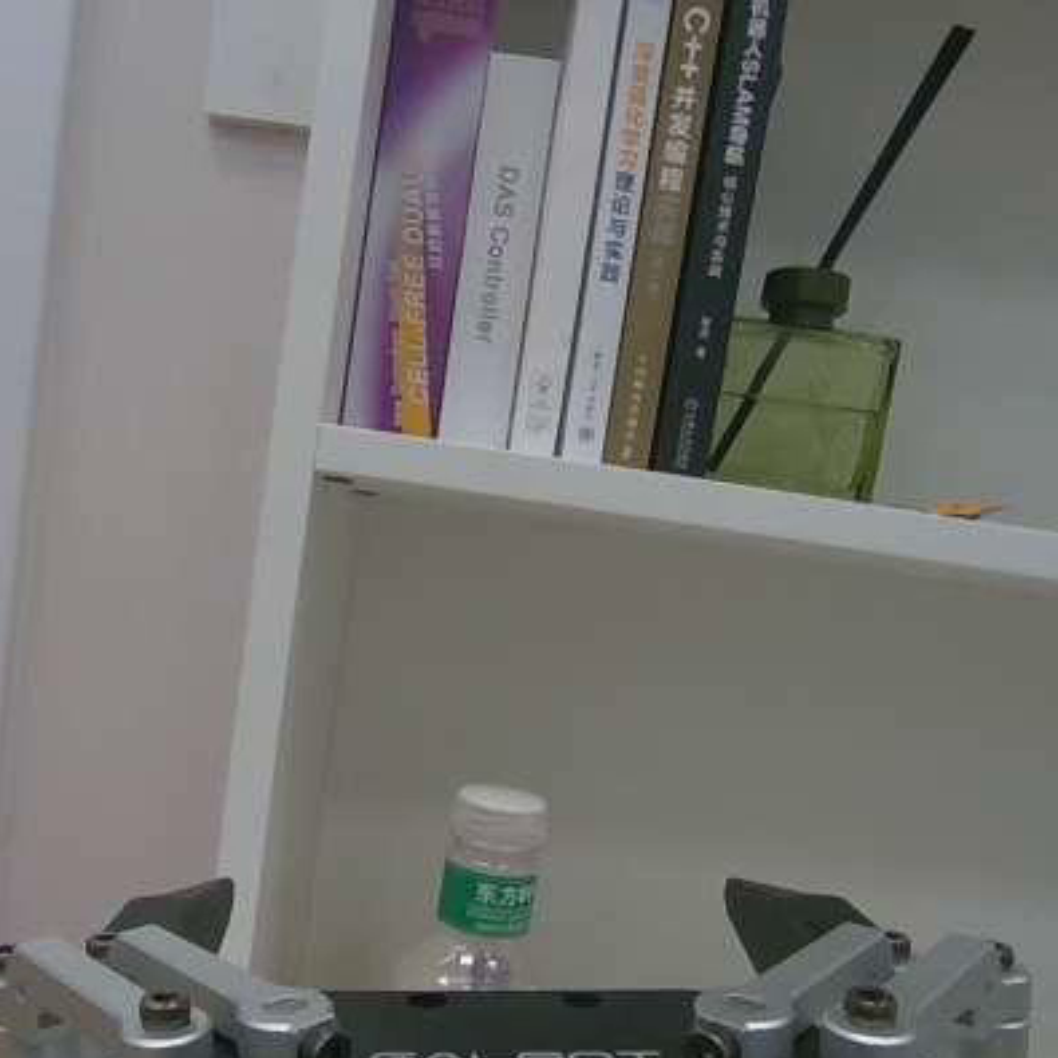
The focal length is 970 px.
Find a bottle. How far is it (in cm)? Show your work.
Location: (496, 831)
Edges: (441, 883), (534, 910)
Span in pixels = √((534 - 441)² + (910 - 883)²) = 97 px
Physical span ≈ 3.9 cm
Depth = focal length × physical span / span in pixels = 970 × 3.9 / 97 = 39.0 cm
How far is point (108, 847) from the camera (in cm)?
60.0
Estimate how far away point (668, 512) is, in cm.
35.6
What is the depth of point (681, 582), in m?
0.562
